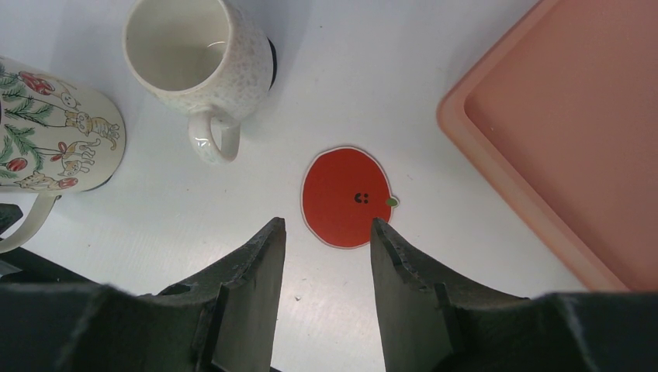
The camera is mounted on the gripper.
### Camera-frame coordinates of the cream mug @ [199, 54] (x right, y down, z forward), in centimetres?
[-11.6, -11.5, 29.1]

